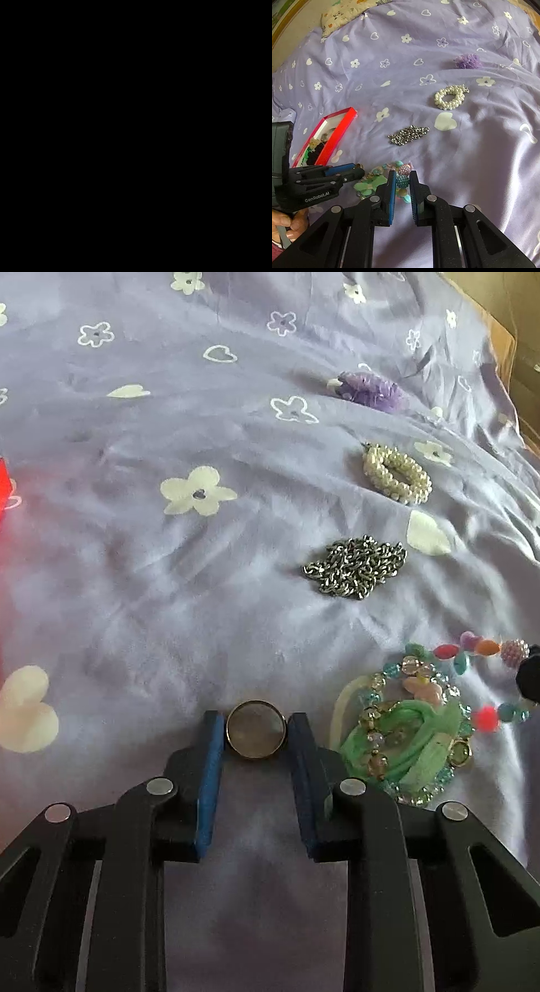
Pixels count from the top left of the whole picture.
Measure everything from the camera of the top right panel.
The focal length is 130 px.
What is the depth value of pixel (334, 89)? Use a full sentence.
From where the picture was taken, pixel (334, 89) is about 51.2 cm away.
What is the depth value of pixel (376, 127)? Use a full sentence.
From where the picture was taken, pixel (376, 127) is about 26.5 cm away.
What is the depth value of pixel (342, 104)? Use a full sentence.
From where the picture was taken, pixel (342, 104) is about 46.2 cm away.
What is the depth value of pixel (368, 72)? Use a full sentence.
From where the picture was taken, pixel (368, 72) is about 47.6 cm away.
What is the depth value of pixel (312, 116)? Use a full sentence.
From where the picture was taken, pixel (312, 116) is about 53.9 cm away.
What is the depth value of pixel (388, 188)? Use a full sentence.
From where the picture was taken, pixel (388, 188) is about 8.7 cm away.
